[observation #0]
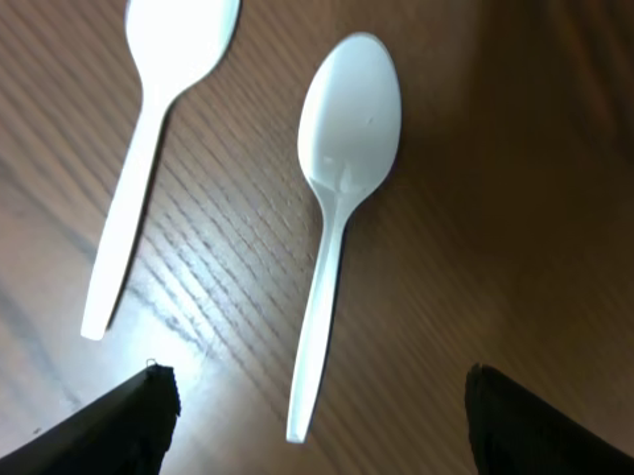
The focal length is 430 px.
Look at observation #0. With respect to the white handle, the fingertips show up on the right side of the frame.
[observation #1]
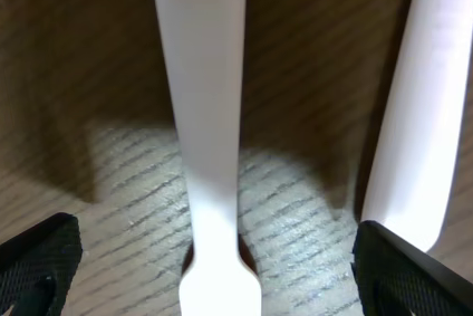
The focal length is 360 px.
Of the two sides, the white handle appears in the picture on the right.
